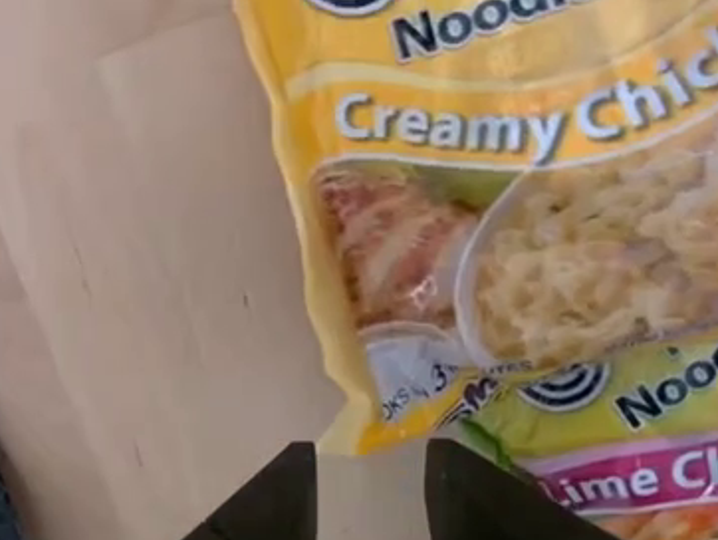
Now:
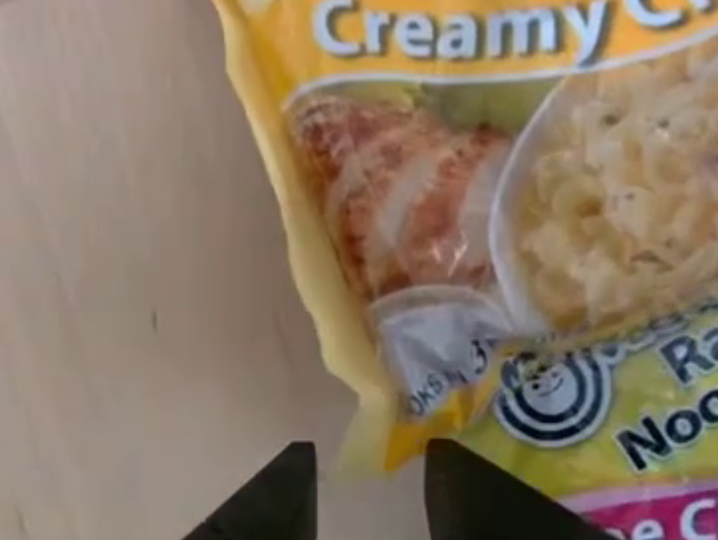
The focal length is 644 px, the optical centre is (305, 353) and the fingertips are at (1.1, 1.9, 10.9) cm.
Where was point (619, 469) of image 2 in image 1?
[618, 427]
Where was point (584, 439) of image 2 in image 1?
[588, 403]
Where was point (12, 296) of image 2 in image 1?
[132, 283]
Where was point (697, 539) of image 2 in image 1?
[688, 484]
